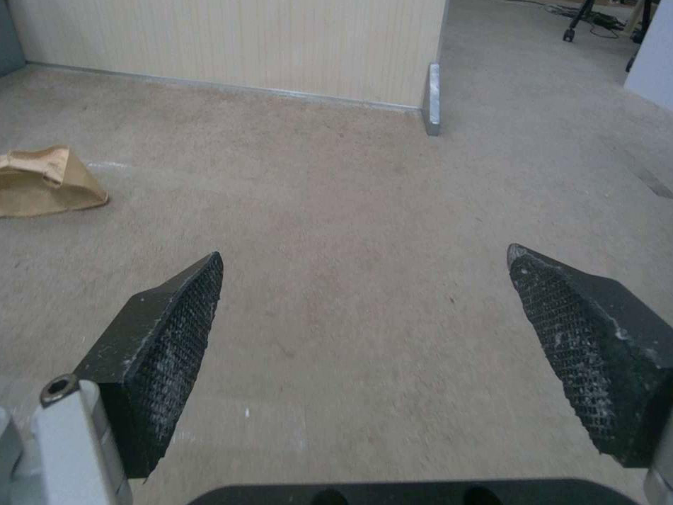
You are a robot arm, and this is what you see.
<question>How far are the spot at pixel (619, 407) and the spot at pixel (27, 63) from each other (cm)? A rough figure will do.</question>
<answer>149</answer>
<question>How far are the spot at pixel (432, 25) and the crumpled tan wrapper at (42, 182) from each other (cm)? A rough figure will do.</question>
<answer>95</answer>
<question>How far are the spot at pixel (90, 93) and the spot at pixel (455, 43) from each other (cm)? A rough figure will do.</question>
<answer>150</answer>
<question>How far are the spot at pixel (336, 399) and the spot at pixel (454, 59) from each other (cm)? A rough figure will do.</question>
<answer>141</answer>
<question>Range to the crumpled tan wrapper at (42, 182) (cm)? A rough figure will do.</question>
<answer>59</answer>
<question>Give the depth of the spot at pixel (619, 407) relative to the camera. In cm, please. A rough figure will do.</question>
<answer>8</answer>
